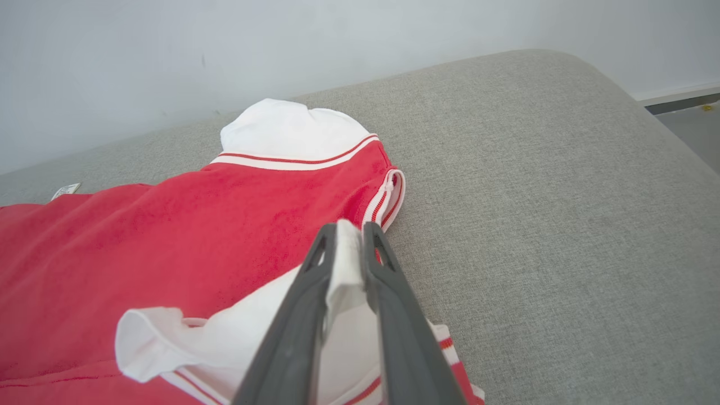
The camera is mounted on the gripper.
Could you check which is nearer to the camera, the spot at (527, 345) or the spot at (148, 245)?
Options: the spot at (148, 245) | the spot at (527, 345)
the spot at (527, 345)
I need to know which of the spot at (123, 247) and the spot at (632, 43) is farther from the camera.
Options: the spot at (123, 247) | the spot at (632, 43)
the spot at (632, 43)
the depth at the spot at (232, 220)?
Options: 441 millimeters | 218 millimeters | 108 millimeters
218 millimeters
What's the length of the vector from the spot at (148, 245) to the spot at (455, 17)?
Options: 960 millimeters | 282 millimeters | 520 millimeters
520 millimeters
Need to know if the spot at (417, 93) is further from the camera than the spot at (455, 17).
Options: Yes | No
No
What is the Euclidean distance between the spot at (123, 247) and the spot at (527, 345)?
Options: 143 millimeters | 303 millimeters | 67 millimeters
303 millimeters
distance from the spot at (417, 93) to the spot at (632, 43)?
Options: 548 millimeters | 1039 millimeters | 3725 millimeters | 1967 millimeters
548 millimeters
